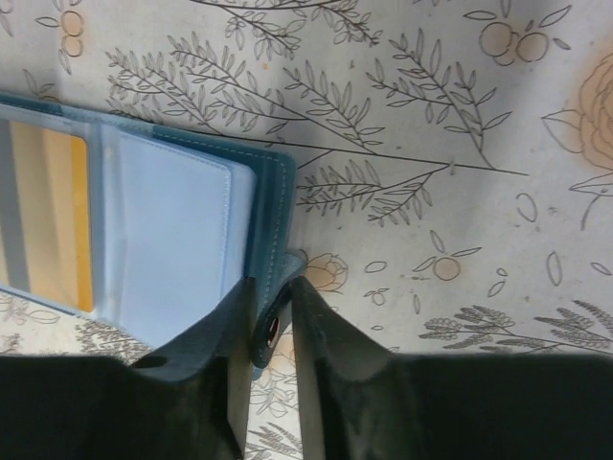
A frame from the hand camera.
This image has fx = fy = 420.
Quick sanity check: is the card holder at [129, 211] closer than 3.6 inches to the end effector tips? (Y/N)
=> Y
